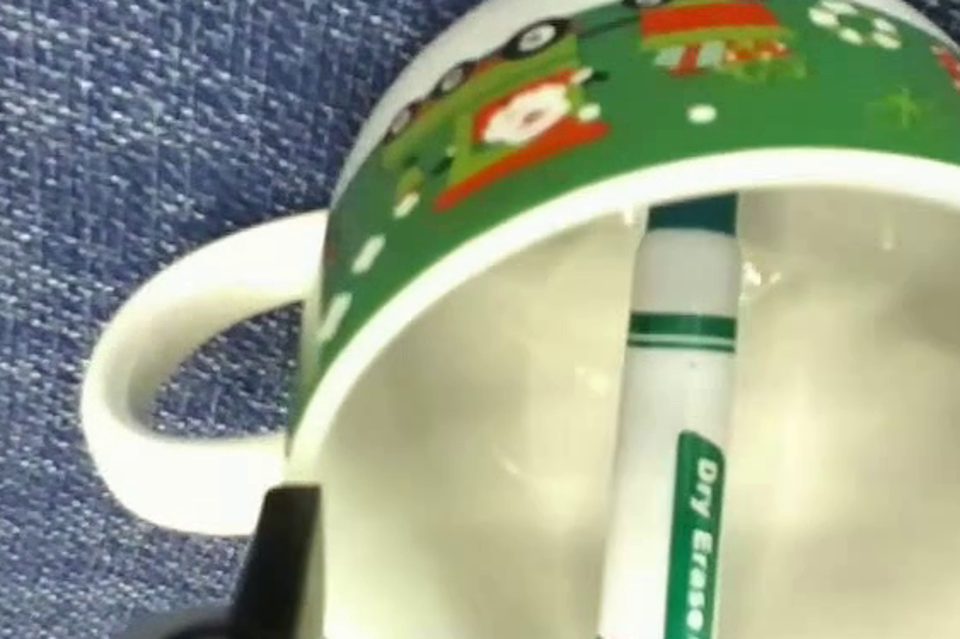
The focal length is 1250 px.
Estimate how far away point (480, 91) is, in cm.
16.4
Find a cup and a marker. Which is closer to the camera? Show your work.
Cup: at (679, 70), depth: about 14.9 cm
Marker: at (679, 351), depth: about 19.5 cm
Comparison: 14.9 < 19.5
Closer to the camera: cup
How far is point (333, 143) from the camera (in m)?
0.23
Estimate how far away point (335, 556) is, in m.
0.18
